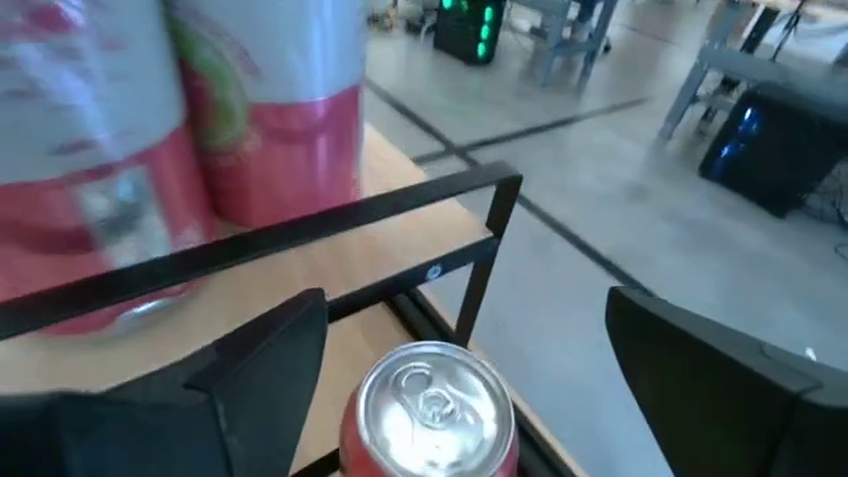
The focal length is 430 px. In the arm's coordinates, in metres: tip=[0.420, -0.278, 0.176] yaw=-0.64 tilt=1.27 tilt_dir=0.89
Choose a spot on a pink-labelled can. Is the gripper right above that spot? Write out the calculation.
Pink-labelled can: pixel (428, 422)
Where the gripper would land: (437, 415)
Offset right in the picture ~ -0.002 m
Offset up in the picture ~ -0.002 m
Picture right, in the arm's axes = (cos(yaw), sin(yaw)) = (cos(-0.64), sin(-0.64)) = (0.802, -0.597)
Picture up, in the arm's axes = (-sin(yaw), cos(yaw)) = (0.597, 0.802)
Move = offset right * picture right + offset up * picture up = -0.002 * (0.802, -0.597) + (-0.002) * (0.597, 0.802) = (-0.003, 0.000) m
Target = tip + move = (0.420, -0.278) + (-0.003, 0.000) = (0.417, -0.278) m
Distance to move = sqrt((-0.003)**2 + 0.000**2) = 0.003 m
Lined up (within 0.02 m)? 0.003 < 0.02, so yes
